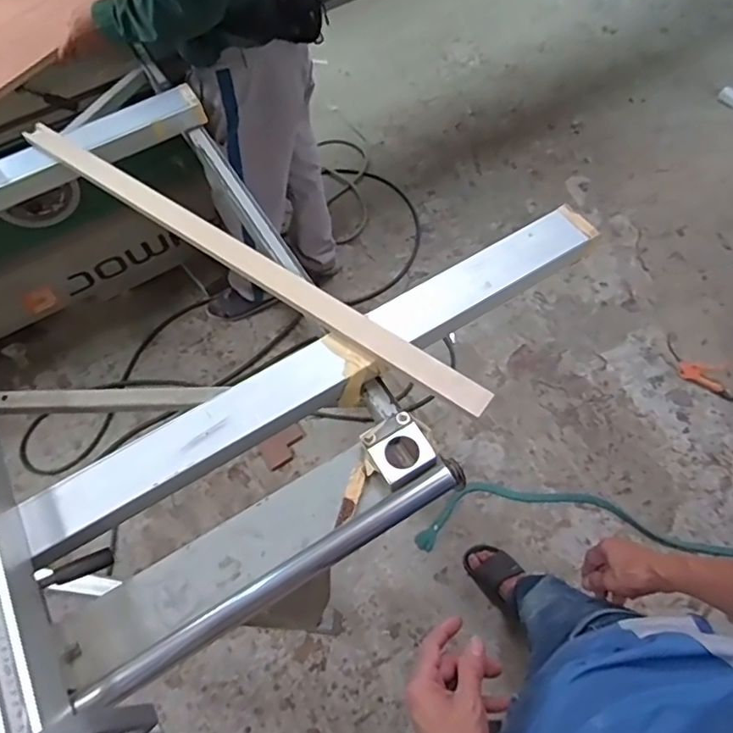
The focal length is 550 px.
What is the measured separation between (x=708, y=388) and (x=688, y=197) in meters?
0.723

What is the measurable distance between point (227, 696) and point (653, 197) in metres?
1.961

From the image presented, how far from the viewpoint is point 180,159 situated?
138.3 centimetres

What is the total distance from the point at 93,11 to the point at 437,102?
148.5cm

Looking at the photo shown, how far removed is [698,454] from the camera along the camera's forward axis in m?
1.470

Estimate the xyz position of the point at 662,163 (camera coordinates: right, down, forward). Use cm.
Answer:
(104.0, -71.3, 192.9)

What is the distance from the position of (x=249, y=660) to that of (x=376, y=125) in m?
1.818

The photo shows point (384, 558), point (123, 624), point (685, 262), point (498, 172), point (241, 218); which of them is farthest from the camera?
point (498, 172)

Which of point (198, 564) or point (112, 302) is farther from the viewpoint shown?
point (112, 302)

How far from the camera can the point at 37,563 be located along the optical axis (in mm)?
600

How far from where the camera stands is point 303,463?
4.995ft

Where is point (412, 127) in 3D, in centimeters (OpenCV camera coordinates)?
(17.4, -91.0, 208.7)

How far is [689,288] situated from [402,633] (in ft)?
4.441

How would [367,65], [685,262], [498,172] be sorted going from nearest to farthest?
[685,262]
[498,172]
[367,65]

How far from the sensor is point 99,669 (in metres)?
0.573

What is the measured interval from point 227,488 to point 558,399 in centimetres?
96.0

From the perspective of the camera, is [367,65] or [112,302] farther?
[367,65]

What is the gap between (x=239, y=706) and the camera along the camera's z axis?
4.135 ft

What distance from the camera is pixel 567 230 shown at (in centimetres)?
76.8

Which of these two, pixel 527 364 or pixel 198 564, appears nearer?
pixel 198 564

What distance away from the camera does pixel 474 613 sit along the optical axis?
132.8 cm

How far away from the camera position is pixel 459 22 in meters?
2.235

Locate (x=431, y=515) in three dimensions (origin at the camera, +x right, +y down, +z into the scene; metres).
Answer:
(0.170, 0.388, 1.432)
